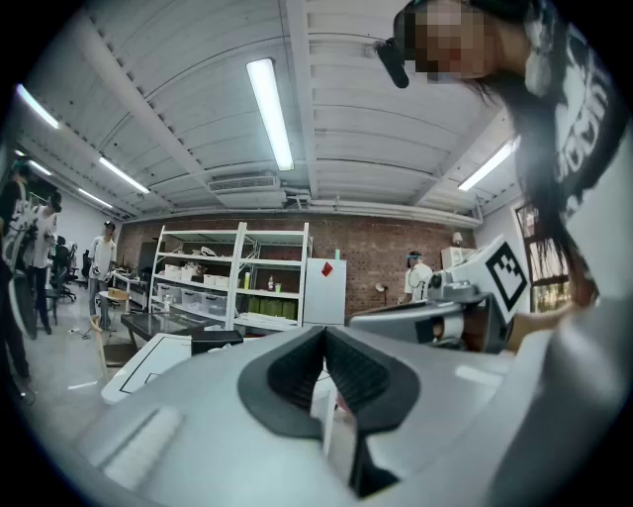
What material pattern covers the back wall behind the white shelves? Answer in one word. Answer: Brick
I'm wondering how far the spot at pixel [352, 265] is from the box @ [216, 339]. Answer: Around 7.6 feet
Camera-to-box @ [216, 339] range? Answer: Around 1.8 feet
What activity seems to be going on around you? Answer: People working in a robotics lab
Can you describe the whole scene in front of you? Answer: I see a large indoor workspace with a white ceiling, long bright lights and a brick wall at the back. White shelves holding bins and other items stand near the wall, and several people are standing around the room. My dark gripper jaws are in the foreground, and a person with long dark hair leans in from the upper right.
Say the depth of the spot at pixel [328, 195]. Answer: Around 9.3 feet
